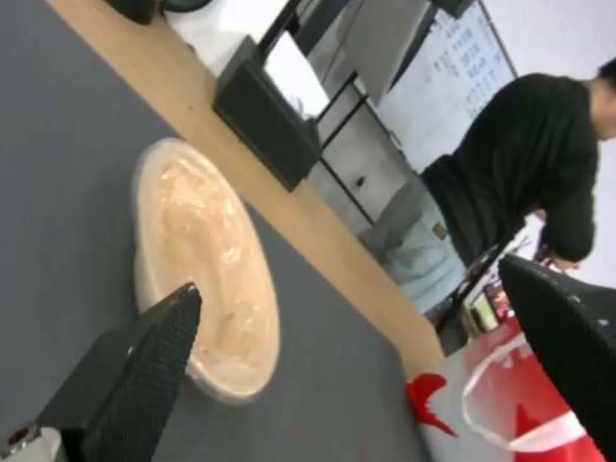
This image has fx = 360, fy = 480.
- How much extra distance from the camera does pixel column 538, row 97 have compared with pixel column 284, row 143? Roughly is fine.
- 497 mm, approximately.
- how much further is pixel column 346, row 324 than pixel column 311, row 319 from the cam
Roughly is fine.
- By about 85 mm.
- Compute the depth of pixel column 9, row 96 in camera coordinates. Roughly is fine.
- 329 mm.
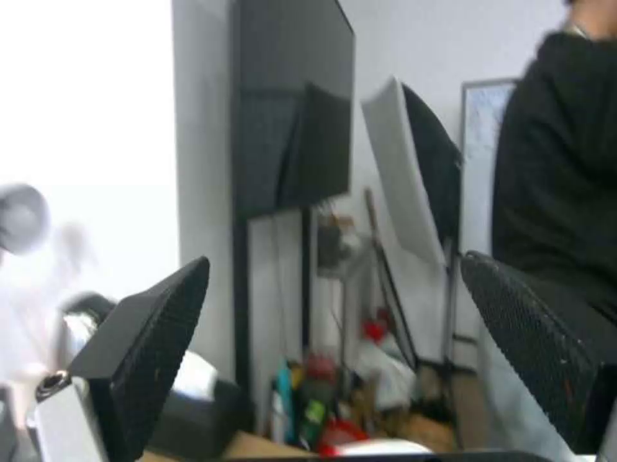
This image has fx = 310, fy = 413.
- How much extra distance from the camera does pixel column 380, row 398 have compared with pixel column 112, row 187? Roughly is fine.
- 1197 mm, approximately.
- how much further is pixel column 348, row 353 than pixel column 247, row 248 from the cam
Roughly is fine.
- By about 1105 mm.
- Compute the depth of pixel column 441, row 72 in camera coordinates. Roughly is fine.
- 2509 mm.
